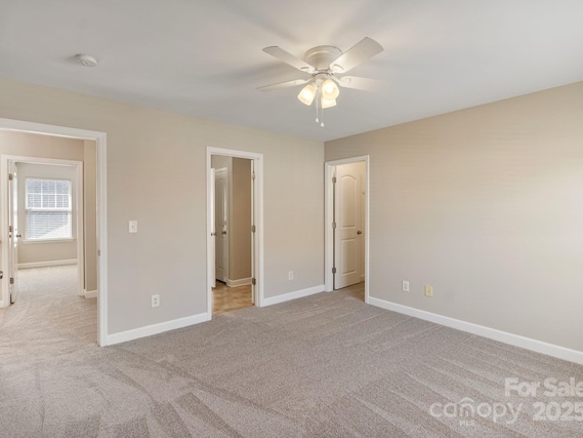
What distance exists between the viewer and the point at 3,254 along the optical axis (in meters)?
4.09

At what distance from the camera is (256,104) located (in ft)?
10.2

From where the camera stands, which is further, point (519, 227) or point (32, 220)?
point (32, 220)

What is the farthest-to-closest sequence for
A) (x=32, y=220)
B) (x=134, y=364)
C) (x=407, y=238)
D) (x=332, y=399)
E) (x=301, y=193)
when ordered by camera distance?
(x=32, y=220)
(x=301, y=193)
(x=407, y=238)
(x=134, y=364)
(x=332, y=399)

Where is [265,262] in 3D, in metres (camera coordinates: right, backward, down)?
(-0.36, -4.23, 0.60)

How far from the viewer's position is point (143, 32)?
1818 mm

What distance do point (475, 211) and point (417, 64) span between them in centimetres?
178

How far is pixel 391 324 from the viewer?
3.55 m

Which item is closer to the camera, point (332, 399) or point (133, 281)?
point (332, 399)

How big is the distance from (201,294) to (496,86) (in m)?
3.62

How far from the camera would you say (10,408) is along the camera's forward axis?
1980mm

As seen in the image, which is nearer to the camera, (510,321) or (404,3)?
(404,3)

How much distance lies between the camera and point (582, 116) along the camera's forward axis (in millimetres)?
2654

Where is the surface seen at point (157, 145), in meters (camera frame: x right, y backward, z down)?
(-1.43, -3.21, -0.78)

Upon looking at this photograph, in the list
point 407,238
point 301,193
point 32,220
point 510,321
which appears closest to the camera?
point 510,321

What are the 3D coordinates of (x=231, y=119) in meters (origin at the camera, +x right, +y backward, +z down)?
(-0.72, -3.61, -1.18)

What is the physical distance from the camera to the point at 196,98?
2927 millimetres

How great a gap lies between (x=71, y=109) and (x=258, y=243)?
8.20 feet

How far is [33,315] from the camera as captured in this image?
376 centimetres

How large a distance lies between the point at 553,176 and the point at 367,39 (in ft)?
7.81

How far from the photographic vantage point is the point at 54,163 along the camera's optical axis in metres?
4.91

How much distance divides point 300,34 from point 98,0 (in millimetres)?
1093

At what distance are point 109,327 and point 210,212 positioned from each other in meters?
1.55
